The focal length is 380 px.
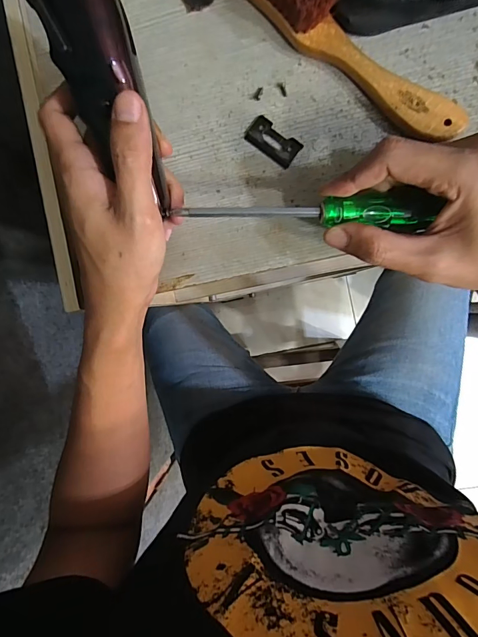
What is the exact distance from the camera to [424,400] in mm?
574

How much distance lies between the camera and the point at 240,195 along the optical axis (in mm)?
287

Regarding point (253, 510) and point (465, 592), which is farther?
point (253, 510)

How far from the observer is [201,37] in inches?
11.06

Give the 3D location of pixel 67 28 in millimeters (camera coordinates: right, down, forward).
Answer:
(-93, -157, 195)

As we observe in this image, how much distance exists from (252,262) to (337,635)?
0.237 meters

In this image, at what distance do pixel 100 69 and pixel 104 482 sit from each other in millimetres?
321

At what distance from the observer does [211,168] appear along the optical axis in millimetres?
288

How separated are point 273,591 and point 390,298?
0.526 m

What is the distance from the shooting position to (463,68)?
0.266 meters

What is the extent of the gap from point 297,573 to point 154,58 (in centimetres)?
39.3

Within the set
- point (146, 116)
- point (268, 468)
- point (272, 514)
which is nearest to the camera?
point (146, 116)

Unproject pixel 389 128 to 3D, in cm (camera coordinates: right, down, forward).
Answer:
(10.8, -13.8, 27.2)

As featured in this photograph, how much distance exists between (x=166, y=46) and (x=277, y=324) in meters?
0.974

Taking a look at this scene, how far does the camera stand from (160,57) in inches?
11.22

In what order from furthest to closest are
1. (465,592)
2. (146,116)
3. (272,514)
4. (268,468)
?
(268,468) → (272,514) → (465,592) → (146,116)

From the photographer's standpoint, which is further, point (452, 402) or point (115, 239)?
point (452, 402)

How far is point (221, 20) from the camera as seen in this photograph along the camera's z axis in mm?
278

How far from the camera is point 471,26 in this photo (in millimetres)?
263

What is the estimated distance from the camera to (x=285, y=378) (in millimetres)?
1154

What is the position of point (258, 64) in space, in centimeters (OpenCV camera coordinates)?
(1.4, -19.1, 27.8)

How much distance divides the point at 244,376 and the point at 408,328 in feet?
0.900
